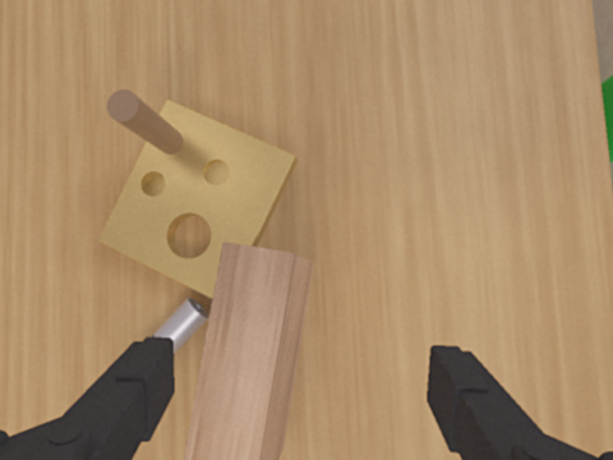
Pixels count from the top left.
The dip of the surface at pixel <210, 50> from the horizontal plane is 0°.
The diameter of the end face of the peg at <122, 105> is 1.3 cm.
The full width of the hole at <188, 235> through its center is 2.2 cm.
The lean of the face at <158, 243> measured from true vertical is 90°.
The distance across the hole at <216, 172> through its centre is 1.3 cm.
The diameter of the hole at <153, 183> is 1.3 cm.
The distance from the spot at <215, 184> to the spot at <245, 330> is 10.6 cm.
